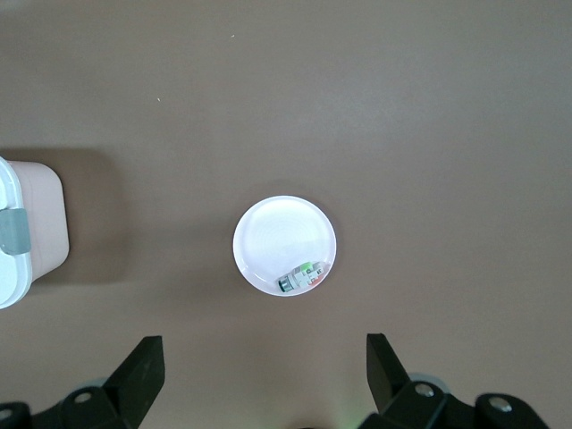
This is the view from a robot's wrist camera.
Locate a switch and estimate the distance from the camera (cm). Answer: No switch in view
what is distance between the spot at x=185, y=275 and the spot at x=491, y=28 Answer: 68.5 cm
Find the distance between the spot at x=307, y=210 and the camera. Answer: 62.1 cm
How much distance separates the camera from the white lidded box seen at x=27, y=232? Answer: 49.7 cm
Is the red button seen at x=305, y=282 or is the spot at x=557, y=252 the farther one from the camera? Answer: No red button in view
